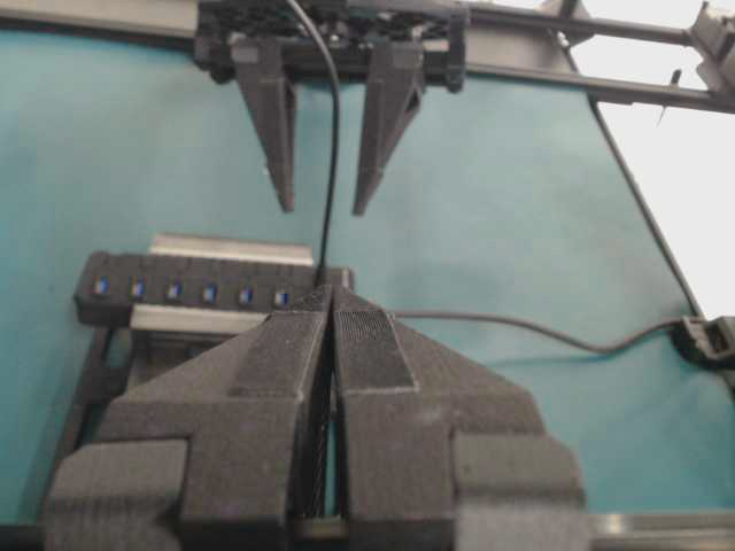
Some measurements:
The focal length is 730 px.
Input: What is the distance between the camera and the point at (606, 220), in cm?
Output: 64 cm
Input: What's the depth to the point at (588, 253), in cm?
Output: 60 cm
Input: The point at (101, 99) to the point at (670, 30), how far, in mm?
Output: 745 mm
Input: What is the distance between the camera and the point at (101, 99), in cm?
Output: 69 cm
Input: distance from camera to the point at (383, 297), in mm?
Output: 530 mm
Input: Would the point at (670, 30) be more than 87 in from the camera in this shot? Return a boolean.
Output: False
